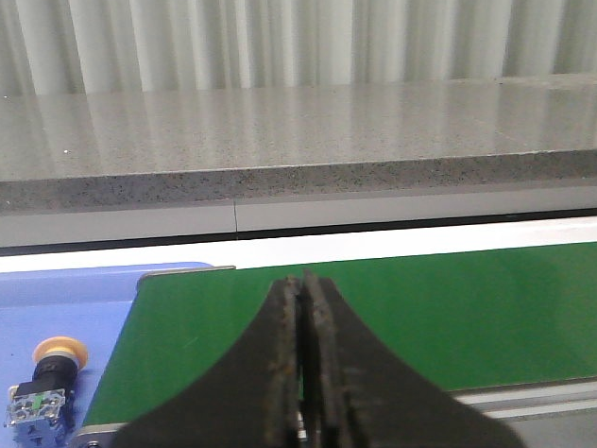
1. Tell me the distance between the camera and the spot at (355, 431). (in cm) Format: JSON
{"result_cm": 6.3}
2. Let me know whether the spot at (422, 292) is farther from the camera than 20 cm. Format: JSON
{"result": true}
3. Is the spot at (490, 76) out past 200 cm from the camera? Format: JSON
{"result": false}
